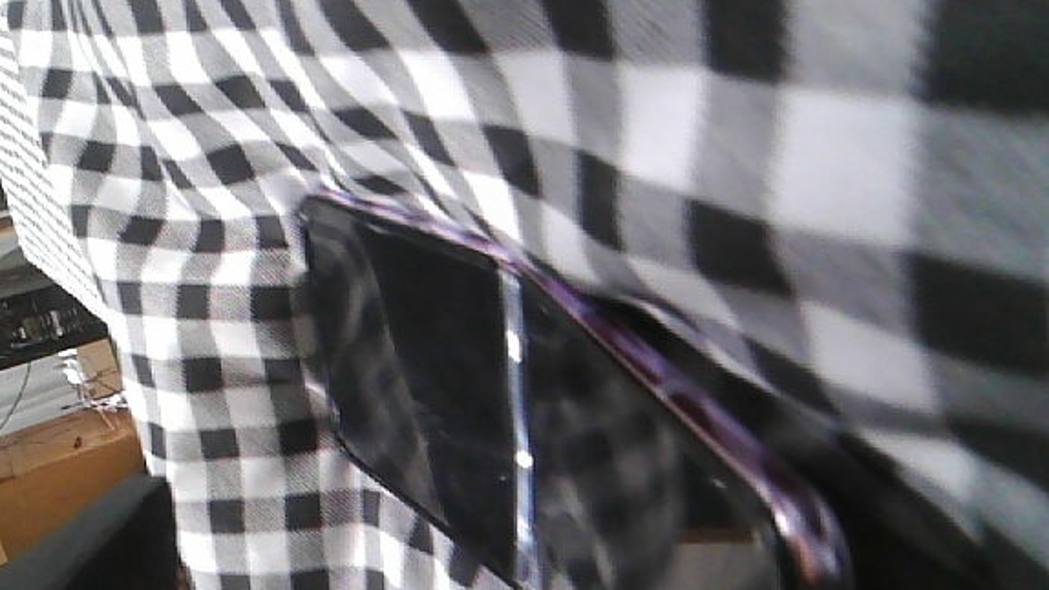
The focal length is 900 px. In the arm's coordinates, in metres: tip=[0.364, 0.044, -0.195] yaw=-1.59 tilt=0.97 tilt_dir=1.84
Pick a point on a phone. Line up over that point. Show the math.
Phone: at (680, 565)
Where the gripper would land: (621, 451)
Offset right in the image ~ 0.018 m
Offset up in the image ~ -0.005 m
Image right, in the arm's axes = (cos(yaw), sin(yaw)) = (cos(-1.59), sin(-1.59)) = (-0.019, -1.000)
Image up, in the arm's axes = (-sin(yaw), cos(yaw)) = (1.000, -0.019)
Move = offset right * image right + offset up * image up = 0.018 * (-0.019, -1.000) + (-0.005) * (1.000, -0.019) = (-0.005, -0.018) m
Goal = tip + move = (0.364, 0.044) + (-0.005, -0.018) = (0.359, 0.026) m
Distance to move = sqrt((-0.005)**2 + (-0.018)**2) = 0.019 m
Already lined up (within 0.02 m)? 0.019 < 0.02, so yes
